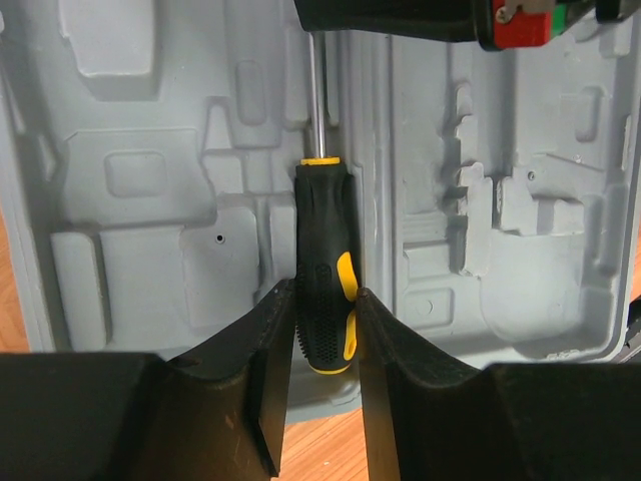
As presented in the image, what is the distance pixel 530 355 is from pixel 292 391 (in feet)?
0.377

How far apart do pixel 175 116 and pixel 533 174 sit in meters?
0.150

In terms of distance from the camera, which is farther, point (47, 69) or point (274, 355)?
point (47, 69)

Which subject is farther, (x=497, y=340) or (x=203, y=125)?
(x=497, y=340)

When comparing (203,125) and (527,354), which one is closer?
(203,125)

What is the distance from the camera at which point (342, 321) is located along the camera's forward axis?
144 mm

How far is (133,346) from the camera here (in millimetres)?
148

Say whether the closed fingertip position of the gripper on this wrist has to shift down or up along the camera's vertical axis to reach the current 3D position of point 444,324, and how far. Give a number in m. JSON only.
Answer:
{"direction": "down", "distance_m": 0.019}

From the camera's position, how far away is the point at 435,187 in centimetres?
16.8

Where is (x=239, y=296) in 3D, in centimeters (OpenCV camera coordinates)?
(-3.3, 2.0, 14.9)

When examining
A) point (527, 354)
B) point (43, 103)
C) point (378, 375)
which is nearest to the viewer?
point (378, 375)

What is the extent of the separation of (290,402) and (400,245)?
3.00 inches

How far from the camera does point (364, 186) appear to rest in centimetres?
14.4

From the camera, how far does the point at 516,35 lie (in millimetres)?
64

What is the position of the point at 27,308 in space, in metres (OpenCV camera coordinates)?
(-0.097, 0.021, 0.125)

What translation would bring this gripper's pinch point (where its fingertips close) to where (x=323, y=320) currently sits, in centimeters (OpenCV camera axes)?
(-0.1, 0.9, -0.6)

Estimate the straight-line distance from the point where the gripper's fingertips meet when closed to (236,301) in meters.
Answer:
0.034

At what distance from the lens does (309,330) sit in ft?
0.478

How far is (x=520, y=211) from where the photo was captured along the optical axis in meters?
0.171

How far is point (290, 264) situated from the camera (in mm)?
148

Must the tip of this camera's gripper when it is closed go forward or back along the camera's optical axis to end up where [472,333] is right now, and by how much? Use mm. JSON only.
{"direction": "forward", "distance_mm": 39}

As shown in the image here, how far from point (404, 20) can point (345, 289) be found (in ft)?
0.286

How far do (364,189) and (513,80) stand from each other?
8.6 cm

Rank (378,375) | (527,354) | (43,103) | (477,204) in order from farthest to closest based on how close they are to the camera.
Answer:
(527,354) > (477,204) > (43,103) > (378,375)

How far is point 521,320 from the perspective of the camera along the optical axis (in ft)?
0.647

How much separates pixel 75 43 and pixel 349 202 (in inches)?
3.96

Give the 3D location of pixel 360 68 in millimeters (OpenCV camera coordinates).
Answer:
(12, -62, 138)
